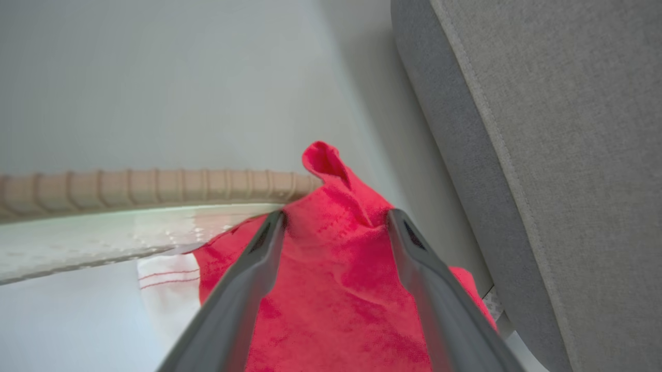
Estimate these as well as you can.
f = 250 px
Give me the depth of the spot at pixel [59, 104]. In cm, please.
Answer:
Roughly 17.6 cm.
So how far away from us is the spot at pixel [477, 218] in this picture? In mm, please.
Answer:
Roughly 289 mm.
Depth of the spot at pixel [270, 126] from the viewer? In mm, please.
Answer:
Roughly 248 mm.
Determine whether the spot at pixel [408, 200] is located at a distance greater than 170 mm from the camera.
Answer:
Yes.
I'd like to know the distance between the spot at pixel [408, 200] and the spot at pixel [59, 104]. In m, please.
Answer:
Roughly 0.337 m.
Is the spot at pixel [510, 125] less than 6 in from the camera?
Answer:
No.
